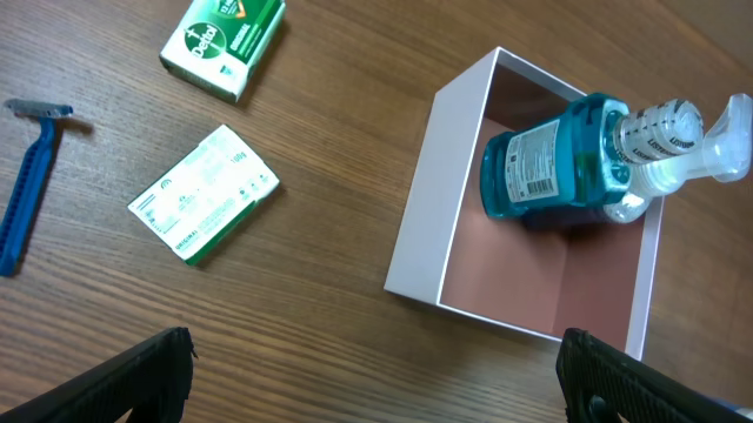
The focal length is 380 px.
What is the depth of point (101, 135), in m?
0.264
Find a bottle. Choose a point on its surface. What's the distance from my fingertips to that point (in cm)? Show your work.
Where the fingertips would meet: pixel (373, 347), depth ≈ 9.5 cm
Bottle: pixel (555, 165), depth ≈ 27.4 cm
Forward = object depth − fingertip depth = 27.4 − 9.5 = 17.9 cm
Right of the fingertips ≈ 13.0 cm
Down from the fingertips ≈ -6.8 cm
Straight-line distance = √(forward² + right² + down²) = √(17.9² + 13.0² + (-6.8)²) = 23.1 cm
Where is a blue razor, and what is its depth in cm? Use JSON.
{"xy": [48, 112], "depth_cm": 24.0}
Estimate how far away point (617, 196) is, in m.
0.249
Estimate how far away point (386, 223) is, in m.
0.330
